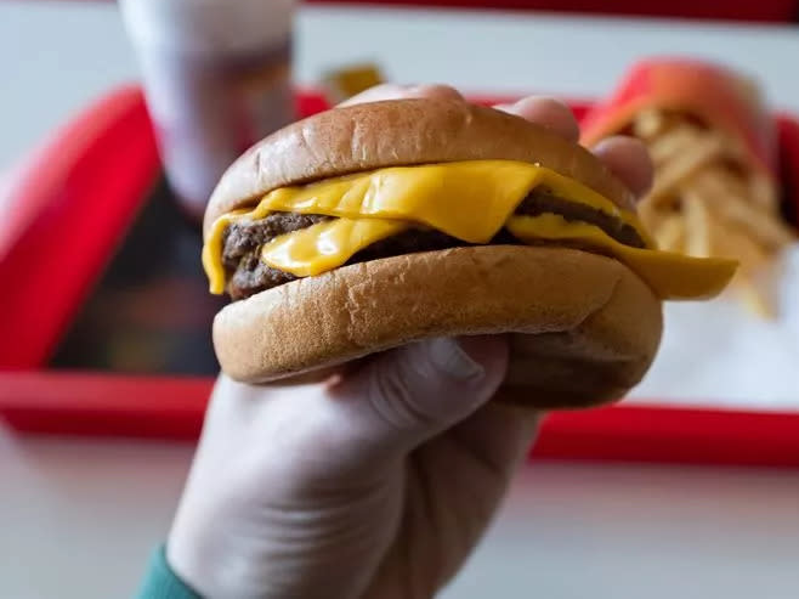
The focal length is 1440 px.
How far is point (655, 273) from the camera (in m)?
0.33
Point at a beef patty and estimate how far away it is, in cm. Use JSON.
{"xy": [397, 244], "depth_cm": 30.8}
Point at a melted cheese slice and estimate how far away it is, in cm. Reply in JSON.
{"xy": [453, 215], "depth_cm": 30.0}
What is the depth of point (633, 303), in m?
0.32
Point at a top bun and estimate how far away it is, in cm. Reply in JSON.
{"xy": [401, 146], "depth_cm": 30.8}
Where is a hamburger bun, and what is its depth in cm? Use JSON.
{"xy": [441, 288], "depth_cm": 29.4}
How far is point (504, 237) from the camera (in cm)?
31.1
